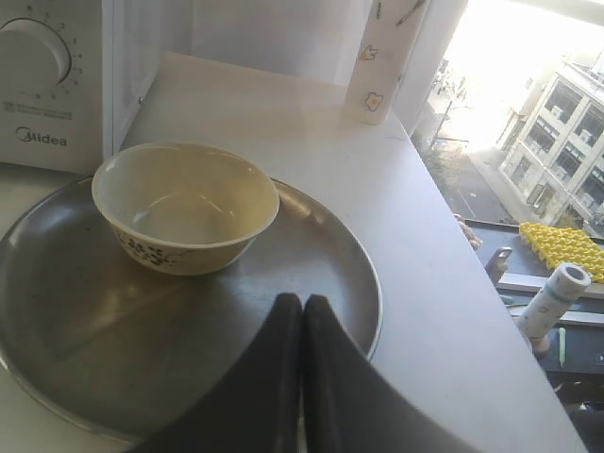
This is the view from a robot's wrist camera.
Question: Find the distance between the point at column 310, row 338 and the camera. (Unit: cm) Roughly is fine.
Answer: It's 9cm away.

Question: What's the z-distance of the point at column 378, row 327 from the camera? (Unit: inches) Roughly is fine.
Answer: 11in, roughly.

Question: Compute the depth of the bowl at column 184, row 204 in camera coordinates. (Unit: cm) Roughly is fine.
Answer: Roughly 34cm.

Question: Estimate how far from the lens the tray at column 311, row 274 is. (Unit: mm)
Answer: Looks like 316mm.

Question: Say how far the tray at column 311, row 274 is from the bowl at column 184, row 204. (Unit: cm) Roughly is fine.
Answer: Best guess: 11cm.

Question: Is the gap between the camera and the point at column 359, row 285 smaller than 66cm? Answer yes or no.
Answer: Yes.

